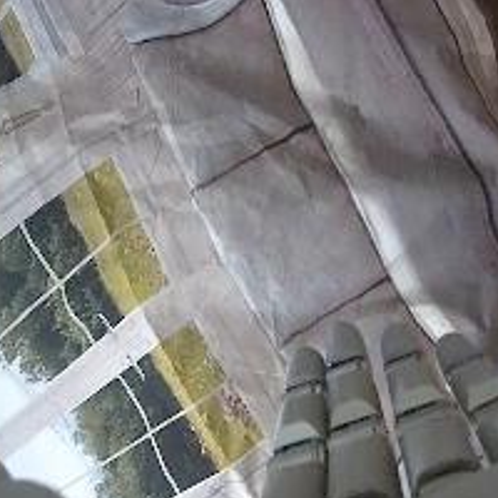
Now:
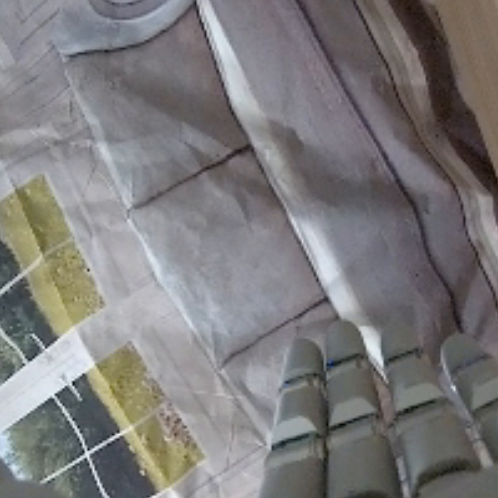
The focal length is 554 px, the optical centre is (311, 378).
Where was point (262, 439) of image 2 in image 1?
hidden
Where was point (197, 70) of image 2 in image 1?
[260, 51]
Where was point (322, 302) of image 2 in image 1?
[383, 281]
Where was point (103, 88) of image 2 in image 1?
[168, 72]
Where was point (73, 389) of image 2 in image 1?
[137, 369]
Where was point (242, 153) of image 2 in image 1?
[304, 130]
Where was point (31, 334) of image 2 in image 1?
[98, 314]
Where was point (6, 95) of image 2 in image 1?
[76, 84]
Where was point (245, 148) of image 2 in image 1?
[306, 125]
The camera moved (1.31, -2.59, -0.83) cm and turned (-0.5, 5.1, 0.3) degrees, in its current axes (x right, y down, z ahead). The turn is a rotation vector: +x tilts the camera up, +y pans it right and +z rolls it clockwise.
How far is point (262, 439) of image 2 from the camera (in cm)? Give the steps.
Same point in image 1: hidden, so can't triangulate
Estimated depth ≈ 65.0 cm
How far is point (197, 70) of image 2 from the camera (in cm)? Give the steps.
Same point in image 1: (260, 51)
Lens distortion: small, but non-square pixels can throw off triangulation
Estimated depth ≈ 61.8 cm
